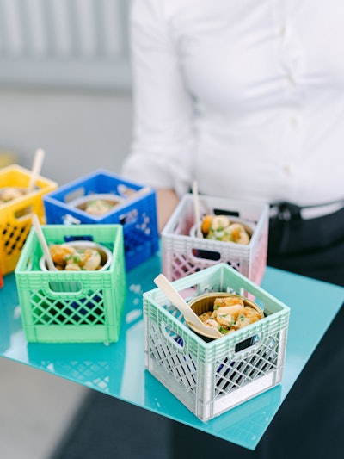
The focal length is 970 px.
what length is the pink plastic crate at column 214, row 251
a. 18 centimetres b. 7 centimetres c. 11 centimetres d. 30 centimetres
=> c
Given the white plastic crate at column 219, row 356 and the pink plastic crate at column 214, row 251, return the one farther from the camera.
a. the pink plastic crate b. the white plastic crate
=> a
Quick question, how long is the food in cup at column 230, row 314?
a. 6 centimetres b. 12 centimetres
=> a
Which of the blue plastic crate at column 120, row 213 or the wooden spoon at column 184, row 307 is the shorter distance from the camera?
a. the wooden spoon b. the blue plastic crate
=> a
